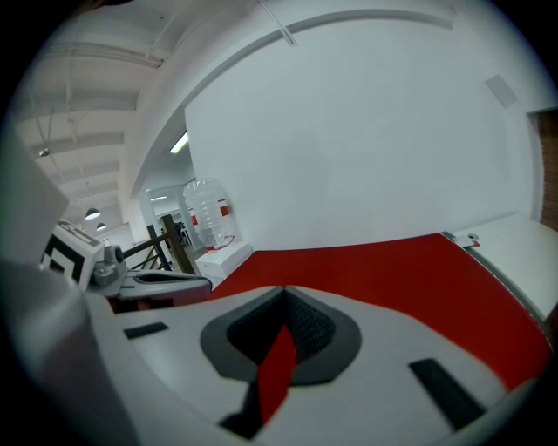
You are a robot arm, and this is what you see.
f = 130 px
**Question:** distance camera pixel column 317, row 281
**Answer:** 49.2 cm

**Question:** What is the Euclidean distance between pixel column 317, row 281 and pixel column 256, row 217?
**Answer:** 52.6 cm

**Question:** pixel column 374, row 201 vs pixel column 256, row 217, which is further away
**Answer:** Pixel column 256, row 217

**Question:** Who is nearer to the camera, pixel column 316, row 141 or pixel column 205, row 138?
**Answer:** Pixel column 316, row 141

